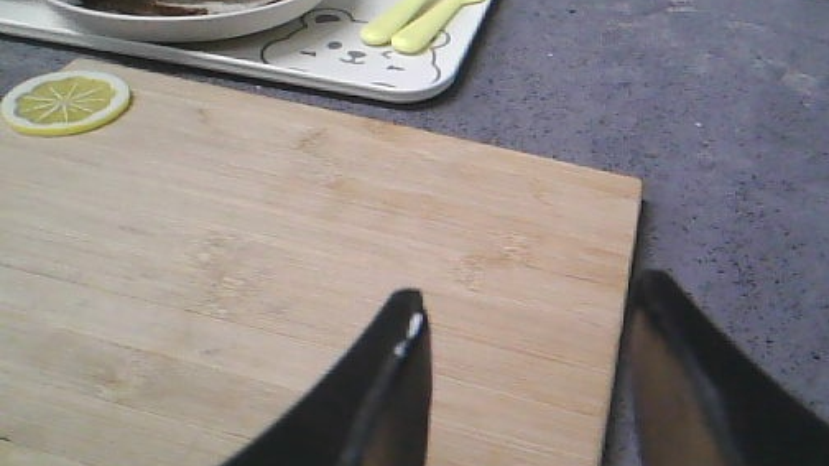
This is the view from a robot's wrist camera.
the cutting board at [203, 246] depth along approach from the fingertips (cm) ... 21
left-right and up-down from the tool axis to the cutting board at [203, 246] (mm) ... left 141, then down 103
